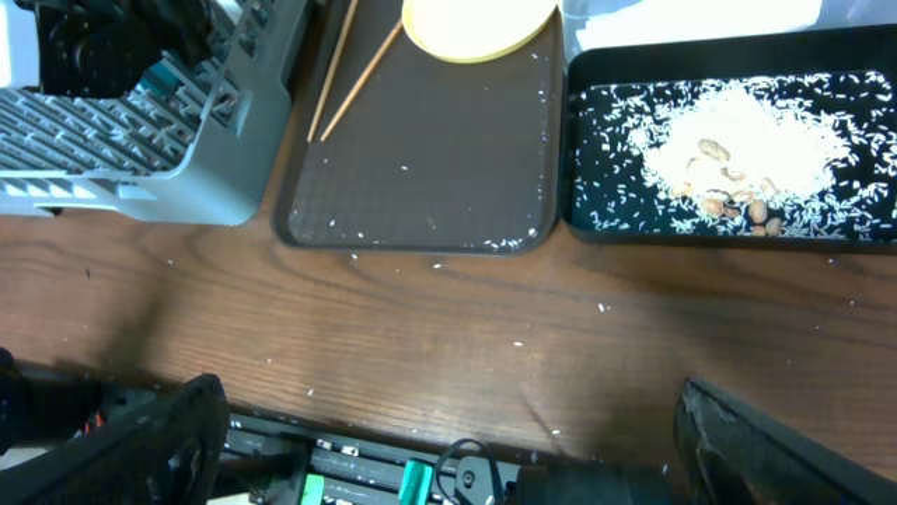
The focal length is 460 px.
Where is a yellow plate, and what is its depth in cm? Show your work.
Location: (466, 30)
Endpoints: (405, 31), (538, 31)
Size in pixels = 538 - 405 = 133 px
Actual size ≈ 15.3 cm
Distance = focal length * actual size / size in pixels = 460 * 15.3 / 133 = 52.9 cm
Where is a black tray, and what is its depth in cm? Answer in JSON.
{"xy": [453, 121], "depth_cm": 47.9}
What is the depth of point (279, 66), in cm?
54.2
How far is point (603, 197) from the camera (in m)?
0.401
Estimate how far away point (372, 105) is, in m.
0.519
